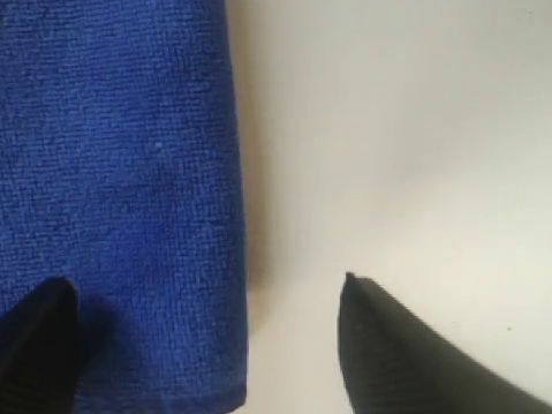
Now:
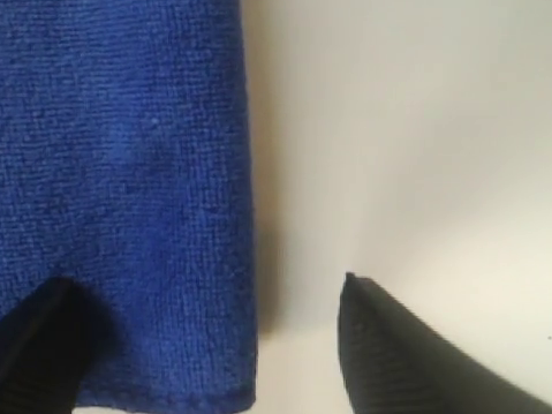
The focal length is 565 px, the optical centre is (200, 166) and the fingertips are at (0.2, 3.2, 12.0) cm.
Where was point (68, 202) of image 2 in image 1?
[75, 220]
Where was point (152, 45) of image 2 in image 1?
[156, 78]
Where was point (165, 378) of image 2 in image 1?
[177, 387]
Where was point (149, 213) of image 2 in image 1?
[149, 231]
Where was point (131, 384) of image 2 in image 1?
[138, 400]
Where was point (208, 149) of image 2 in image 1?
[209, 167]
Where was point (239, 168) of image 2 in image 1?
[236, 184]
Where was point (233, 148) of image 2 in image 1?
[230, 166]
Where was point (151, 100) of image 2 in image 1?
[155, 127]
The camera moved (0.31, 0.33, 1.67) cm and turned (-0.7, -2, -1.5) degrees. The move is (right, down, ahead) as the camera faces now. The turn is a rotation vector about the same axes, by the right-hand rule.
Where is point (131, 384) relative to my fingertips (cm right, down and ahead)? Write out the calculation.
Same point in image 1: (138, 400)
Lens distortion: small
Corrected for the turn = (138, 400) rotated by (0.7, 2, 1.5) degrees = (152, 390)
Shift in x = 152 - 131 = 21 px
Pixels from centre = 152 - 200 = -48 px
Depth = (focal length × move right - pixels from centre × move ahead) / shift = (565 × 0.31 - (-48) × 1.67) / 21 = (175.15 - (-80.16)) / 21 = 255.31 / 21 = 12.2 cm
Right of the camera = (x - centre x) × depth / focal length = (131 - 200) × 12.2 / 565 = -1.5 cm
Down from the camera = (y - centre y) × depth / focal length = (384 - 166) × 12.2 / 565 = 4.7 cm
From the fingertips = (right, down, depth) - fingertips = (-1.5, 4.7, 12.2) - (0.2, 3.2, 12.0) = (-1.7, 1.5, 0.2) cm
Would the fingertips close on that exact spot? maybe
